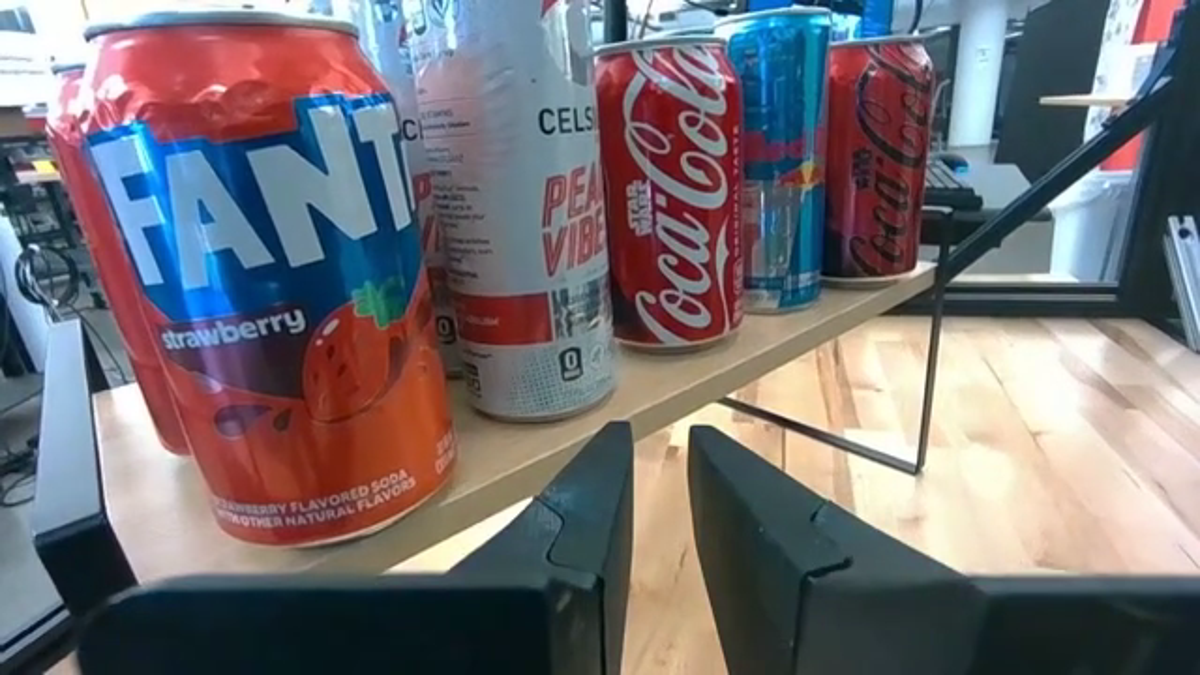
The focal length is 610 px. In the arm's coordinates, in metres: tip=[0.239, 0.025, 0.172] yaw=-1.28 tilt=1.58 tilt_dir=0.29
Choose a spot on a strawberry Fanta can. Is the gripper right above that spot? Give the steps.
Strawberry Fanta can: pixel (265, 282)
Spot straight below the gripper: below the picture
Gap right in the picture ≈ -0.081 m
Gap up in the picture ≈ 0.027 m
Picture right, in the arm's axes = (cos(yaw), sin(yaw)) = (cos(-1.28), sin(-1.28)) = (0.287, -0.958)
Picture up, in the arm's axes = (-sin(yaw), cos(yaw)) = (0.958, 0.287)
Move = gap right × picture right + gap up × picture up = -0.081 × (0.287, -0.958) + 0.027 × (0.958, 0.287) = (0.003, 0.085) m
Target = tip + move = (0.239, 0.025) + (0.003, 0.085) = (0.242, 0.110) m
Distance to move = √(0.003² + 0.085²) = 0.085 m
Lined up (within 0.02 m)? 0.085 ≥ 0.02, so no
